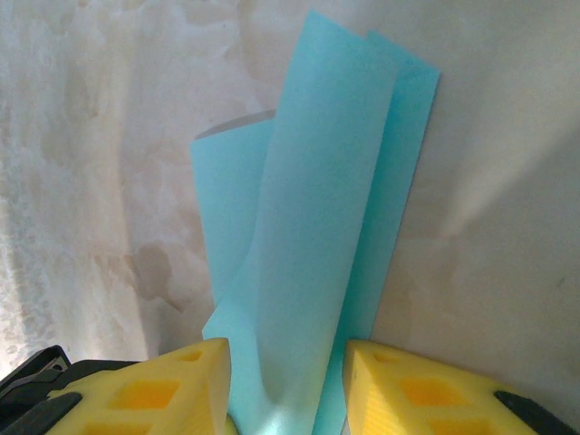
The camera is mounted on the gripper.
[INFO] pixel 400,126 distance from the paper at 317,227: 2.7 cm.
[INFO] the paper at 317,227 depth estimate: 7.8 cm.
[INFO] pixel 316,82 distance from lens: 7.1 cm.
[INFO] sensor-to-pixel 305,145 distance: 7.5 cm.
[INFO] depth reading for pixel 400,126: 7.2 cm.
[INFO] real distance pixel 344,98 to pixel 316,82: 0.7 cm.
